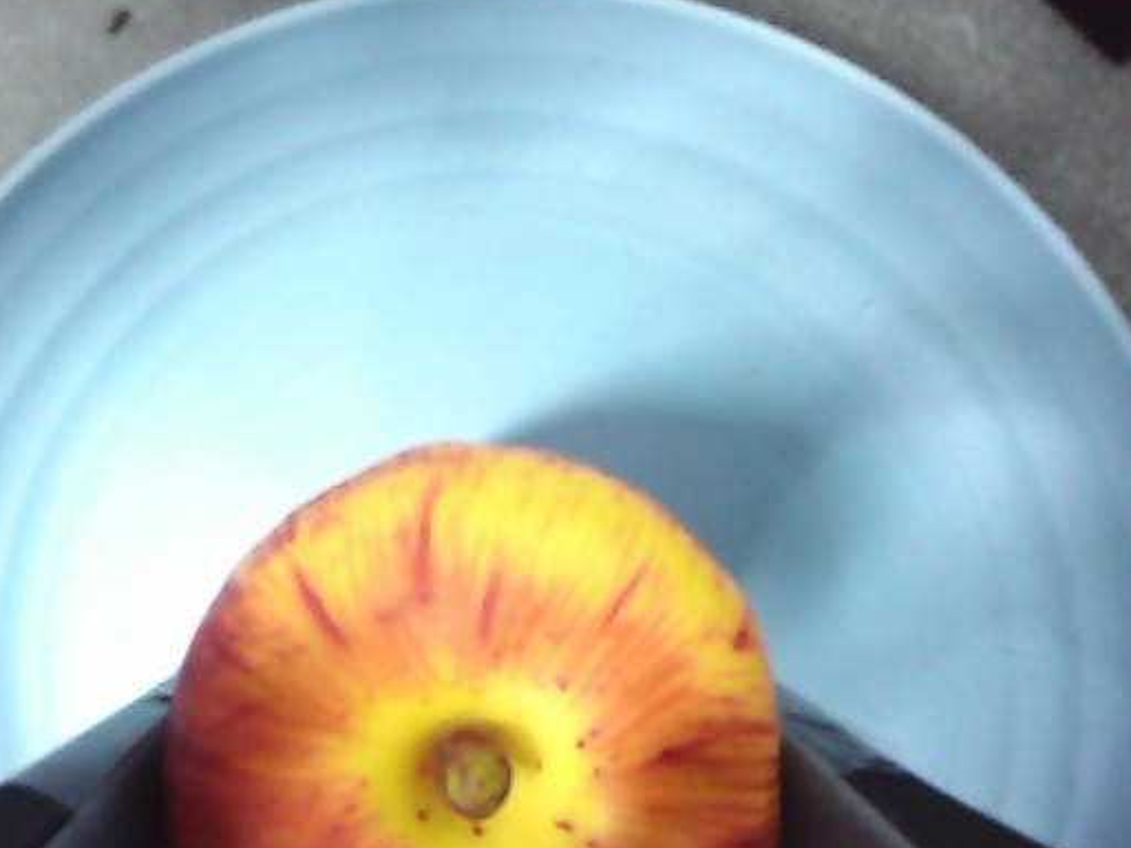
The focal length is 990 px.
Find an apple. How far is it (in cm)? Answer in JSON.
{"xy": [478, 718], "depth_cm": 9.5}
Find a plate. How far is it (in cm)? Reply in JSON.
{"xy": [619, 228], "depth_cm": 15.9}
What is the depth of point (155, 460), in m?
0.17
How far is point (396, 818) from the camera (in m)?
0.09
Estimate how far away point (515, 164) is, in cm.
16.1
